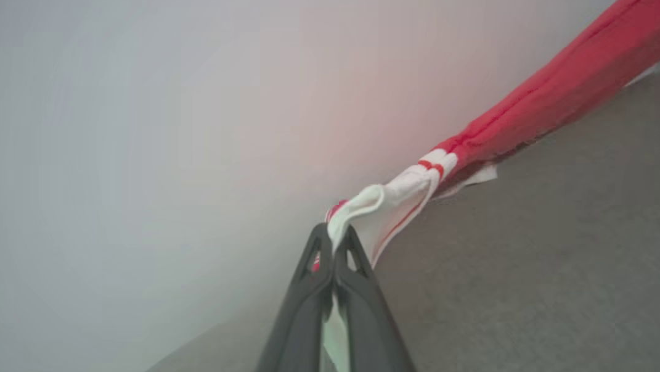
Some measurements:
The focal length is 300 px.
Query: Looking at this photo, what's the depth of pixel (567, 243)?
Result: around 194 mm
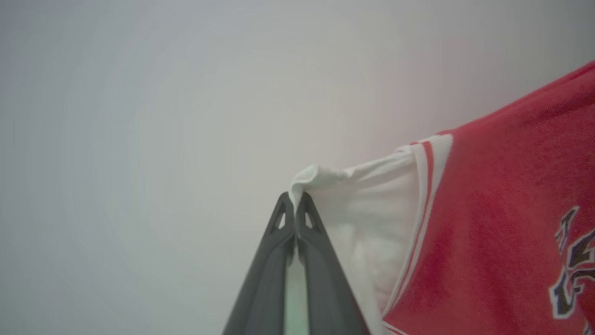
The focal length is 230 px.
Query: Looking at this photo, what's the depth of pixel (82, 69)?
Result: around 222 mm
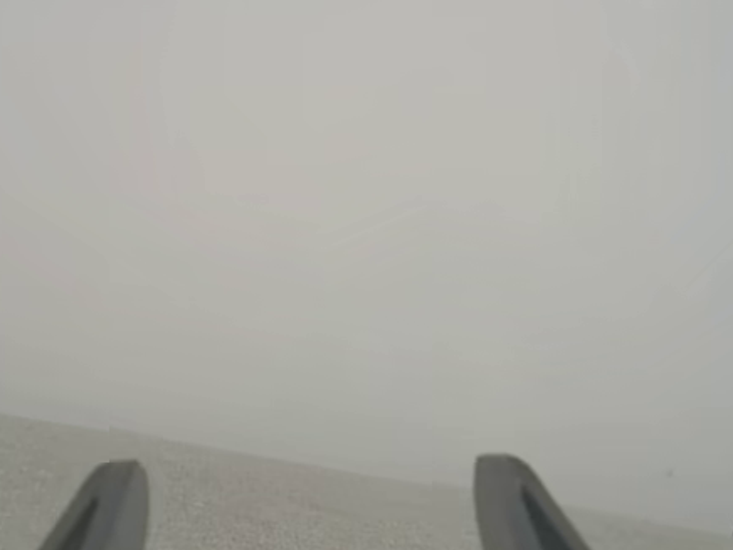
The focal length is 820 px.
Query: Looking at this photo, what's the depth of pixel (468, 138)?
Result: around 620 mm
